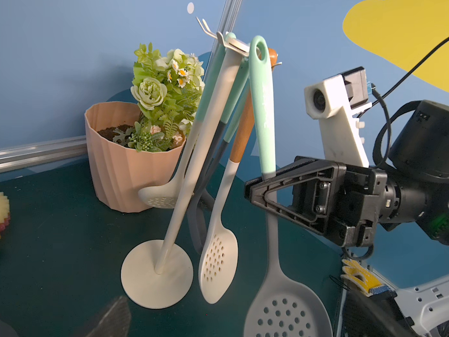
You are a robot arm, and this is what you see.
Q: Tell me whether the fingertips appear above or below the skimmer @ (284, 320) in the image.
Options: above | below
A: above
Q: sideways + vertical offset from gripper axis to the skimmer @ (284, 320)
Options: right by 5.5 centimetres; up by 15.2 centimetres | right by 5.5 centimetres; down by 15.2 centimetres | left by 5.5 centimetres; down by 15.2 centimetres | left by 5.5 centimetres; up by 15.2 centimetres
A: right by 5.5 centimetres; down by 15.2 centimetres
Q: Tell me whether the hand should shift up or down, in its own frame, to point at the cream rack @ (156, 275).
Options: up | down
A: down
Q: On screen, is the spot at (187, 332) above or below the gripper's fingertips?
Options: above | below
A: below
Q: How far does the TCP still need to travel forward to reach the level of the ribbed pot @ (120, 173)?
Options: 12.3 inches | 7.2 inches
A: 12.3 inches
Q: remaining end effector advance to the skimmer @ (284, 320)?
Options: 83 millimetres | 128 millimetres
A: 83 millimetres
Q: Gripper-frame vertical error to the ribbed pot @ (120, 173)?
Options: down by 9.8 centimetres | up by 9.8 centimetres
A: down by 9.8 centimetres
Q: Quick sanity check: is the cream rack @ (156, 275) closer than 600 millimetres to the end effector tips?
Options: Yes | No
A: Yes
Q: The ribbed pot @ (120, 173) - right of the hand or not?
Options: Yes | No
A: No
